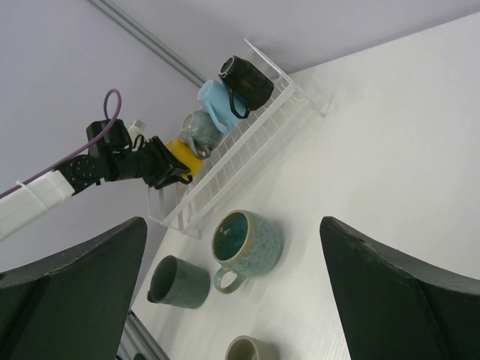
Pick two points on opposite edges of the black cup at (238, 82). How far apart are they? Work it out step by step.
True size ≈ 12.1 cm
Opposite edges: (222, 66), (261, 106)
Size in the image = √((261 − 222)² + (106 − 66)²) = 56 px
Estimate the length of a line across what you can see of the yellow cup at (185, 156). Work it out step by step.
True size ≈ 10.0 cm
Opposite edges: (177, 139), (195, 174)
Size in the image = √((195 − 177)² + (174 − 139)²) = 39 px
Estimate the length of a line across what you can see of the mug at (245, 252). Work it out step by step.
True size ≈ 11.5 cm
Opposite edges: (212, 252), (280, 252)
Size in the image = 280 − 212 = 68 px
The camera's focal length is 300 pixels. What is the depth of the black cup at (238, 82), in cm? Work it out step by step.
Distance = focal length × true size ÷ size in the image = 300 × 12.1 ÷ 56 = 64.8 cm
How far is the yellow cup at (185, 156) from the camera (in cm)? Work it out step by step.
Distance = focal length × true size ÷ size in the image = 300 × 10.0 ÷ 39 = 76.9 cm
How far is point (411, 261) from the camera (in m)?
0.09
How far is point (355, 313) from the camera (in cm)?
10.7
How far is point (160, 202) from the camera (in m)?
0.69
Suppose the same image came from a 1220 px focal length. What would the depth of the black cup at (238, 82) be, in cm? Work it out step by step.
Distance = focal length × true size ÷ size in the image = 1220 × 12.1 ÷ 56 = 263.6 cm
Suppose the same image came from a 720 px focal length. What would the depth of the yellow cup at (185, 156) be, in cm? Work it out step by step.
Distance = focal length × true size ÷ size in the image = 720 × 10.0 ÷ 39 = 184.6 cm
